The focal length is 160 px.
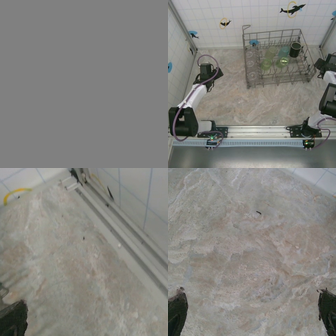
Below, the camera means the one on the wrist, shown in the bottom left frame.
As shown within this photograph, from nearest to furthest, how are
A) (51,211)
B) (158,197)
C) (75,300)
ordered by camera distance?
(158,197) → (75,300) → (51,211)

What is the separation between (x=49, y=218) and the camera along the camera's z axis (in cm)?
32.3

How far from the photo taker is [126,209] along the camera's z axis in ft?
1.058

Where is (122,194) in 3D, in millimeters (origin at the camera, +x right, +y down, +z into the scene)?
(74, -109, 301)

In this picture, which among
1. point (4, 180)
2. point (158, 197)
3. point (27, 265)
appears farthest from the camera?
point (4, 180)

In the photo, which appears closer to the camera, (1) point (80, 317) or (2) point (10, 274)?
(1) point (80, 317)

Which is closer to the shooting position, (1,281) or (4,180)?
(1,281)

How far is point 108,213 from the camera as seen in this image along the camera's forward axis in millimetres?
319

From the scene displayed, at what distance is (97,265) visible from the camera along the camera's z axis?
254mm

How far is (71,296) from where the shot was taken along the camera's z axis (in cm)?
24.3

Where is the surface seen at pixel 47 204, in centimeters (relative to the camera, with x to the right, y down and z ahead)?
(-7.5, -9.7, 34.1)

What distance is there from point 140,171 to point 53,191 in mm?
201

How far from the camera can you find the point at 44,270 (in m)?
0.274

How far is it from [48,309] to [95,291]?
7.4 centimetres

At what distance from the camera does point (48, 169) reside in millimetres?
386

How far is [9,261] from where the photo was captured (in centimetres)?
30.0

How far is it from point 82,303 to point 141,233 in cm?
17.0

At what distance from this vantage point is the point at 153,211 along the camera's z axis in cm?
24.0

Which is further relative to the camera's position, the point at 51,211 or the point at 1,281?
the point at 51,211

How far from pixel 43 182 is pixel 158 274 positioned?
13.19 inches

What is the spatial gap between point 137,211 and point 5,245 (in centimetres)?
25.6

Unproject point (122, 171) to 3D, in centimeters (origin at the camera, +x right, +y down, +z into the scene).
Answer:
(6.3, -13.1, 25.5)

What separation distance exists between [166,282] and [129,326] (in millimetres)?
83
